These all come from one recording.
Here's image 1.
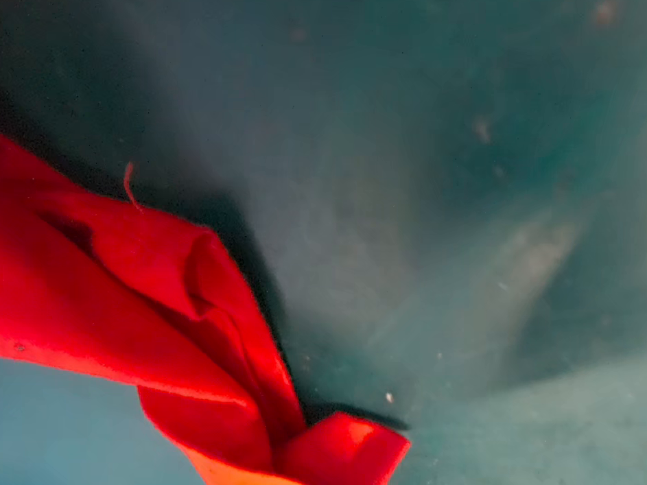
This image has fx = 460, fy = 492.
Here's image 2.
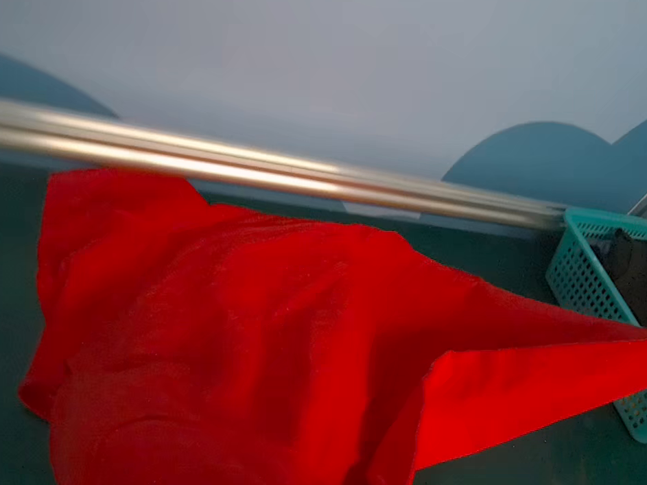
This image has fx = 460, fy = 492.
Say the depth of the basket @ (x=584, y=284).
60.3 centimeters
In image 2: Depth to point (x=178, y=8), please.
45.7 centimeters
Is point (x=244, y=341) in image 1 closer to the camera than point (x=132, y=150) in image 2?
yes
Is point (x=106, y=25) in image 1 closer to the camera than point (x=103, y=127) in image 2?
yes
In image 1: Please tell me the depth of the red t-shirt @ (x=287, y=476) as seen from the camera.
11.3 centimeters
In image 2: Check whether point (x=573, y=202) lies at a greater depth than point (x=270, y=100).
yes
